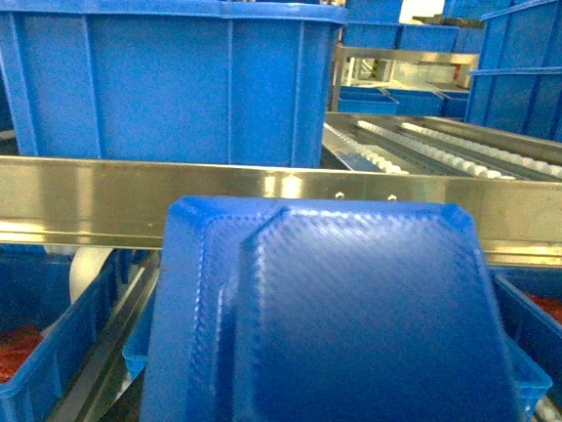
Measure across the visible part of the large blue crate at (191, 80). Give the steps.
True size ≈ 31.2 cm
Opposite edges: (4, 73), (327, 86)
Size in the image = √((327 − 4)² + (86 − 73)²) = 323 px
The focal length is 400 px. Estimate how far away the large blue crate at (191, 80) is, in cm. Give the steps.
Depth = focal length × true size ÷ size in the image = 400 × 31.2 ÷ 323 = 38.6 cm
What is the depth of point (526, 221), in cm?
44.3
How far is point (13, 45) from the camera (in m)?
0.37
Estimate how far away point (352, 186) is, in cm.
40.9
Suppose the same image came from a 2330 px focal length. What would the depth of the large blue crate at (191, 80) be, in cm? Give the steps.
Depth = focal length × true size ÷ size in the image = 2330 × 31.2 ÷ 323 = 225.1 cm
